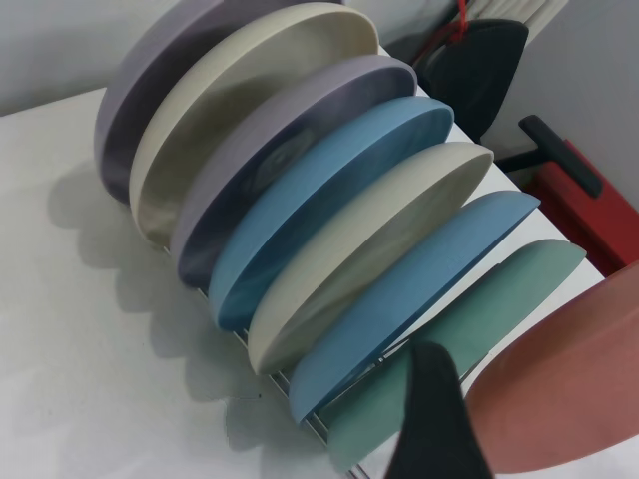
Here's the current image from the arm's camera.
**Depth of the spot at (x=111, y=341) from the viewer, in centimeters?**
41.7 centimeters

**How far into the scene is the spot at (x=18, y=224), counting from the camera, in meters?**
0.428 meters

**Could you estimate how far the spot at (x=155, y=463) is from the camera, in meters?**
0.390 meters

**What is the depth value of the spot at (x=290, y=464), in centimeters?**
43.4 centimeters

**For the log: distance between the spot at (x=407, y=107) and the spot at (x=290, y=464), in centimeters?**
25.9 centimeters

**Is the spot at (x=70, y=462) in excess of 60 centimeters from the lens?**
no

